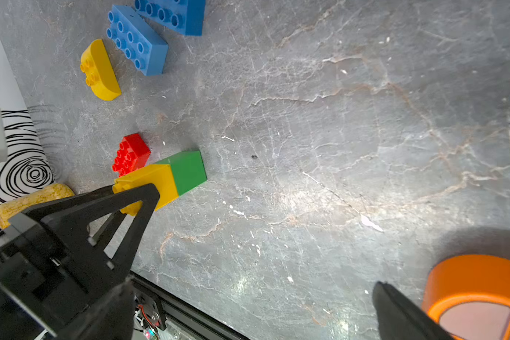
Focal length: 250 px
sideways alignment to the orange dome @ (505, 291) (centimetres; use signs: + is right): 12
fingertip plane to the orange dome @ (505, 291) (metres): 0.02
